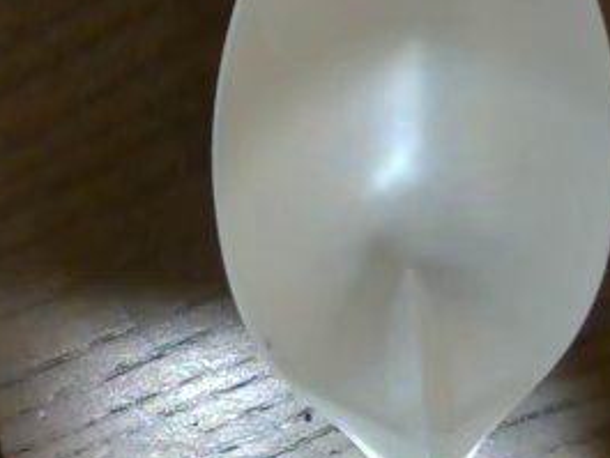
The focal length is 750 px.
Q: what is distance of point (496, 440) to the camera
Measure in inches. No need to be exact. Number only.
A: 4
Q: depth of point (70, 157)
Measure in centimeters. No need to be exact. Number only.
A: 8
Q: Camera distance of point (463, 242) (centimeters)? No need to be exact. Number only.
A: 8
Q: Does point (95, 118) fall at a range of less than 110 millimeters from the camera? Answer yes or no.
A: Yes
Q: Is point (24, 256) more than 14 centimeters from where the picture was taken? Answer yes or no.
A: No
